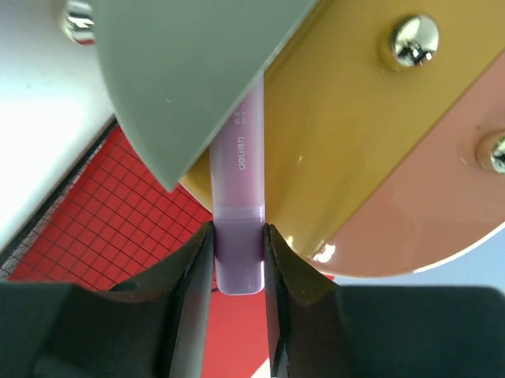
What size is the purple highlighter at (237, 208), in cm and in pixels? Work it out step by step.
True size ≈ 7.9 cm
Edges: (236, 110), (238, 295)
Size in the image = √((238 − 236)² + (295 − 110)²) = 185 px
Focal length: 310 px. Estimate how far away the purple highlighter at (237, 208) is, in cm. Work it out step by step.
Distance from the camera = focal length × true size ÷ size in the image = 310 × 7.9 ÷ 185 = 13.2 cm
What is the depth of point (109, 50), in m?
0.109
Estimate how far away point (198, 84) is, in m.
0.111
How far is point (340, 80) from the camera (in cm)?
13.7
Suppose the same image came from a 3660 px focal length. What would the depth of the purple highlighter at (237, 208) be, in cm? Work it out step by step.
Distance from the camera = focal length × true size ÷ size in the image = 3660 × 7.9 ÷ 185 = 156.3 cm
